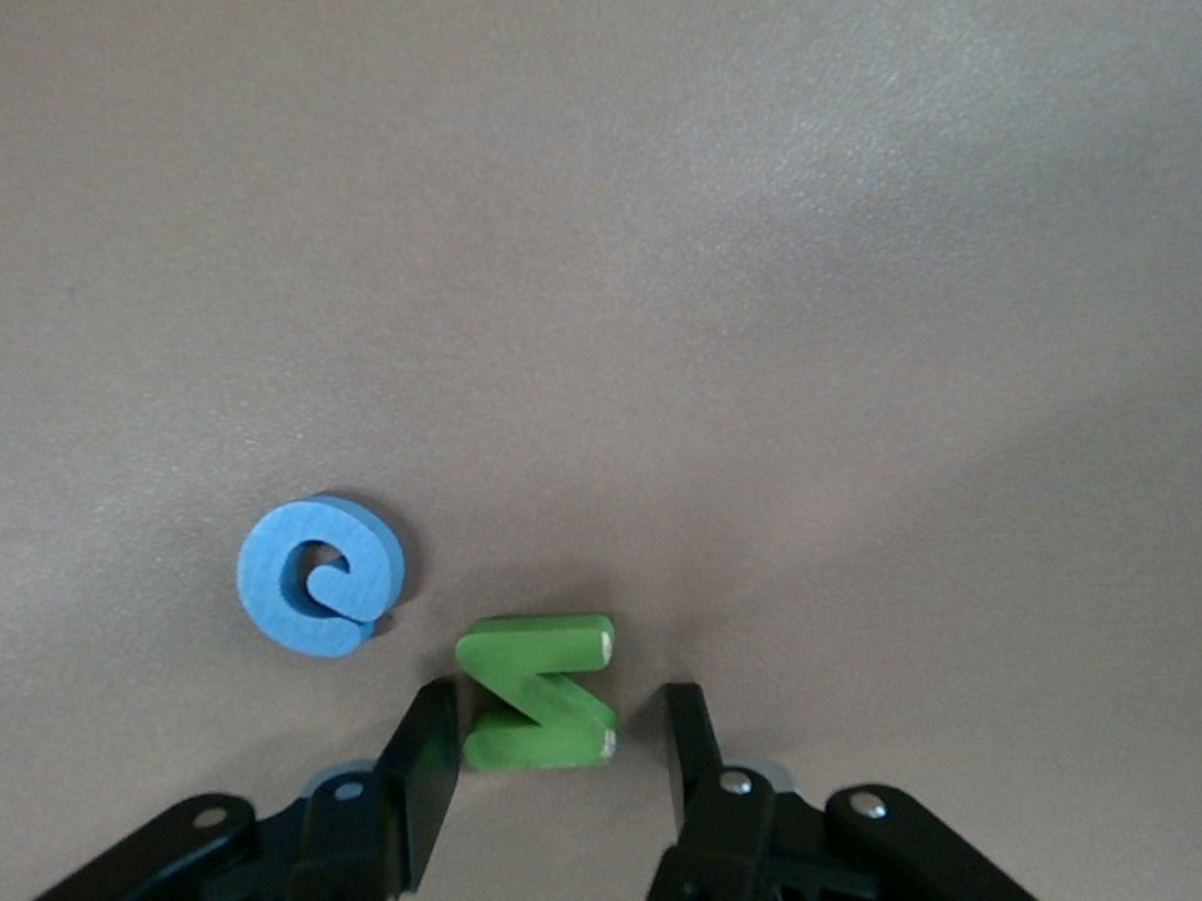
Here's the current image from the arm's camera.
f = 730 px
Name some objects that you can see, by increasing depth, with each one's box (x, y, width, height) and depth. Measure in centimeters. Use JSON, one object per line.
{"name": "green foam letter", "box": [456, 614, 162, 156], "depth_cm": 14.6}
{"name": "blue foam letter", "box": [237, 496, 169, 161], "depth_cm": 14.6}

